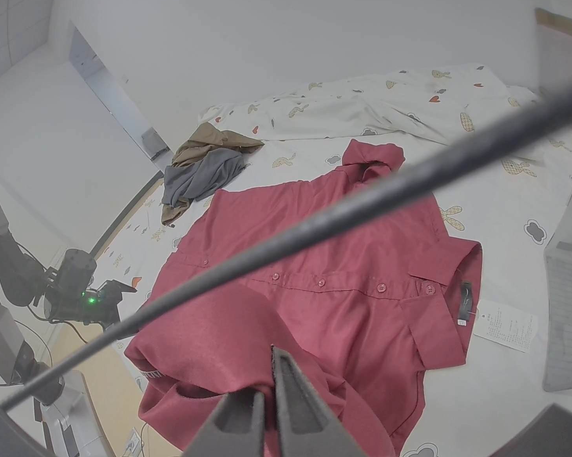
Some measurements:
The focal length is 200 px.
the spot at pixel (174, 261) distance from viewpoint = 49.4 centimetres.
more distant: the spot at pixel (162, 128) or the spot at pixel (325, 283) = The spot at pixel (162, 128).
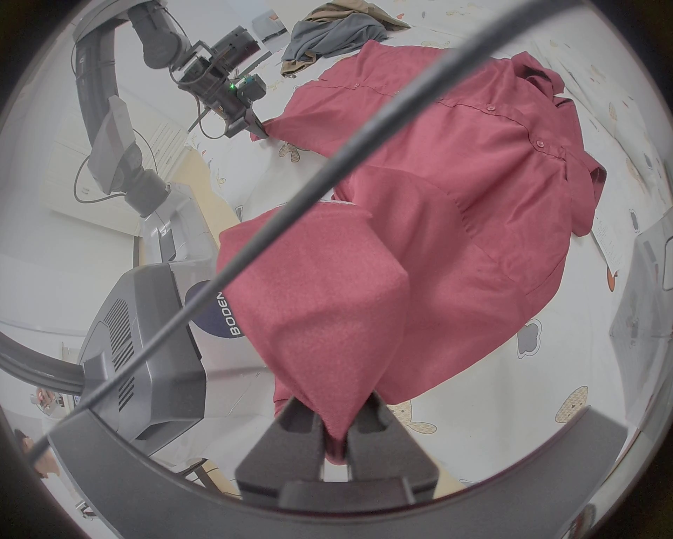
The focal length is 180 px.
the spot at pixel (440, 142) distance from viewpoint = 14.5 centimetres.
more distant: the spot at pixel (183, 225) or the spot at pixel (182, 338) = The spot at pixel (183, 225).
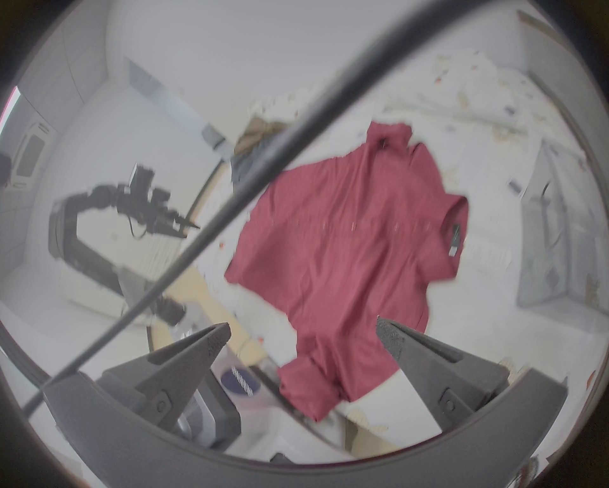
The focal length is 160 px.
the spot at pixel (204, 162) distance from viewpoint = 280.7 centimetres.
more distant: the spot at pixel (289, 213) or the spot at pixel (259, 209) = The spot at pixel (259, 209).
